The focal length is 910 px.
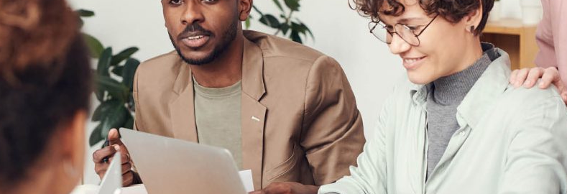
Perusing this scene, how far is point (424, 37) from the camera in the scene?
1756mm

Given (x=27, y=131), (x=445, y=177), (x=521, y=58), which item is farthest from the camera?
(x=521, y=58)

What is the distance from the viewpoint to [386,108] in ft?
6.49

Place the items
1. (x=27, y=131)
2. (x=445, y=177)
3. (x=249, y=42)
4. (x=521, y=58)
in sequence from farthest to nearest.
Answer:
(x=521, y=58)
(x=249, y=42)
(x=445, y=177)
(x=27, y=131)

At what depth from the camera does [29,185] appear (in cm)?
89

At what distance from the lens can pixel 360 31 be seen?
420 centimetres

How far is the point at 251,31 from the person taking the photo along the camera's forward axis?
2.43 meters

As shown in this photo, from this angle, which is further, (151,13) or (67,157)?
(151,13)

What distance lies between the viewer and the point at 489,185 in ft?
5.60

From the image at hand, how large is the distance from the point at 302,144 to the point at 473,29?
2.11 feet

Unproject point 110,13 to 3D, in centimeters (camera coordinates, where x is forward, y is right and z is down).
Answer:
(406, -78, -38)

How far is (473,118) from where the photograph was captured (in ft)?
5.69

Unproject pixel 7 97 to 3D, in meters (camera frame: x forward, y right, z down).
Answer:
(0.82, -0.25, 0.00)

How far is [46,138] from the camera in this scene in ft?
2.86

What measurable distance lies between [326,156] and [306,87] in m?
0.18

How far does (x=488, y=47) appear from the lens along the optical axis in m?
1.88

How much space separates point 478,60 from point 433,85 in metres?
0.11

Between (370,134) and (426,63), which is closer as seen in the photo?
(426,63)

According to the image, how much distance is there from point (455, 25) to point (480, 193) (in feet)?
1.05

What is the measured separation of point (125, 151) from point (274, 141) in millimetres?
386

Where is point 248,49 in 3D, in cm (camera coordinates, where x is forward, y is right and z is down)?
(235, -9, -12)

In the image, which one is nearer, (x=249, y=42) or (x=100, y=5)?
(x=249, y=42)

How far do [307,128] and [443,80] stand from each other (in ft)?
1.80
